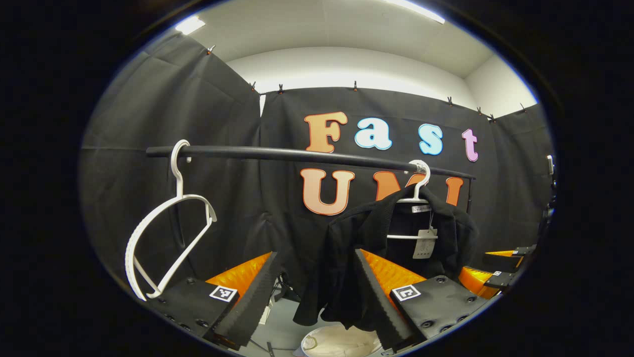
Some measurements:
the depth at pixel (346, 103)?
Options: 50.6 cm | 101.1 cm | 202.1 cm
101.1 cm
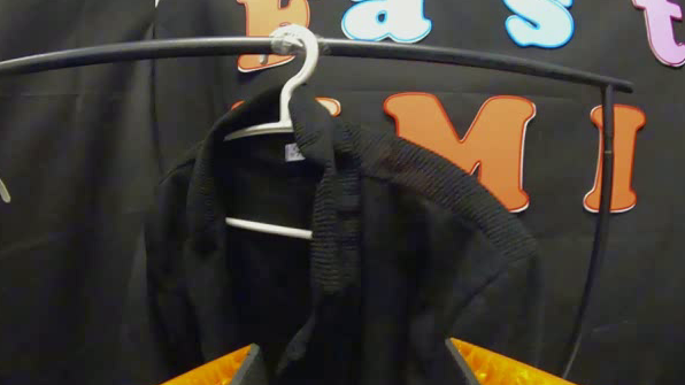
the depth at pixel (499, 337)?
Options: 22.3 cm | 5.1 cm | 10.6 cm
22.3 cm
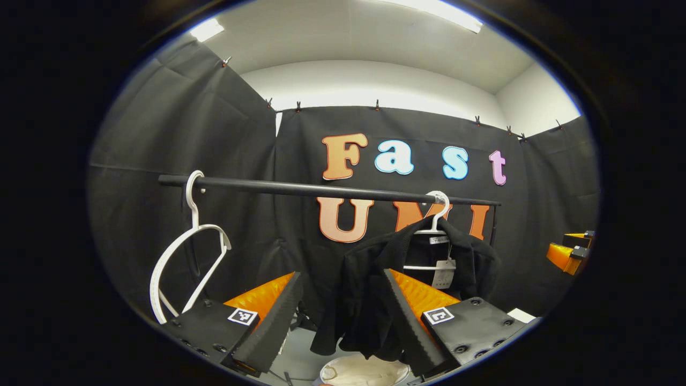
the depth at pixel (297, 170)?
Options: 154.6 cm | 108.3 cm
108.3 cm
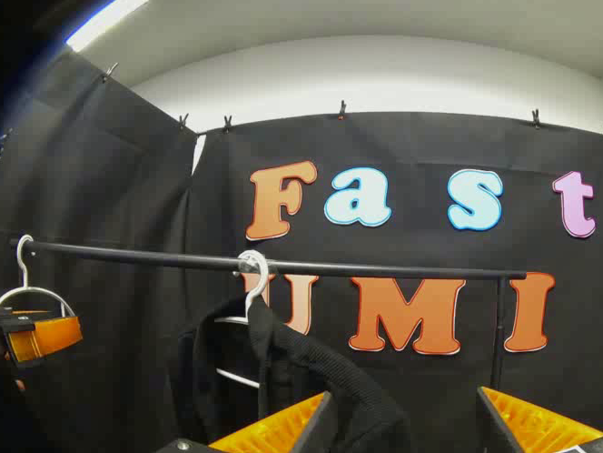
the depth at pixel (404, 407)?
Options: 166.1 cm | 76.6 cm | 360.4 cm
76.6 cm
